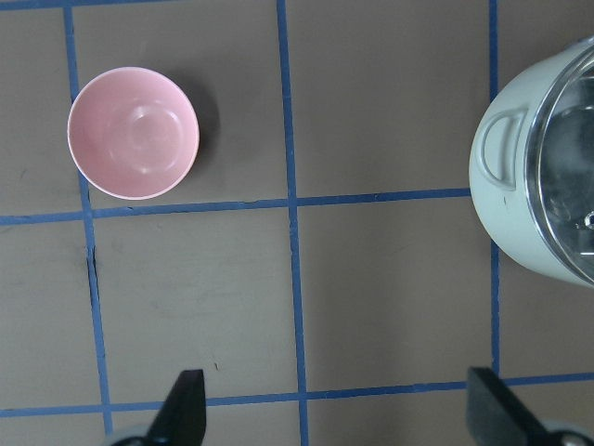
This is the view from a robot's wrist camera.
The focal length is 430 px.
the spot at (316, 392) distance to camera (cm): 52.7
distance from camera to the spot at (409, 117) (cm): 49.7
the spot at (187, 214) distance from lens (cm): 50.3
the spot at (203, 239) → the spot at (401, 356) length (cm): 27.8
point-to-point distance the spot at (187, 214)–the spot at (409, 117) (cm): 28.2
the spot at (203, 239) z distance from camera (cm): 50.6
